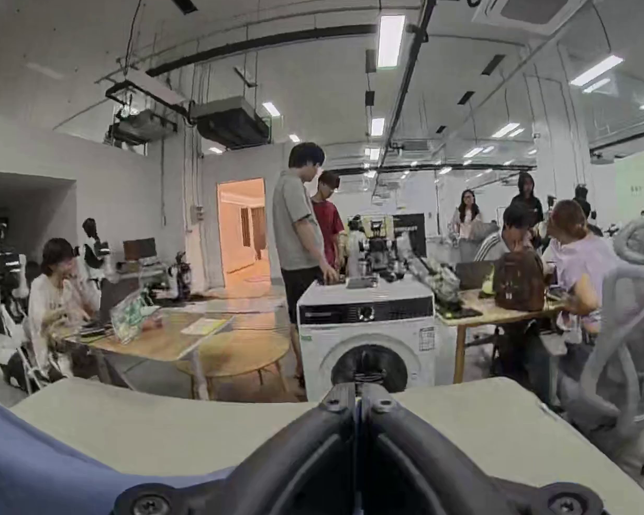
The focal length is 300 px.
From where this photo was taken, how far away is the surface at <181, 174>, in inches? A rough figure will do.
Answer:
221 inches
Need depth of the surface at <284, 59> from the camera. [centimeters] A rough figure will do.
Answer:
572 centimeters
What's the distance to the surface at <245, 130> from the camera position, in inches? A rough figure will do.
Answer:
209 inches
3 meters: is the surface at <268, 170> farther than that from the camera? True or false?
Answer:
true
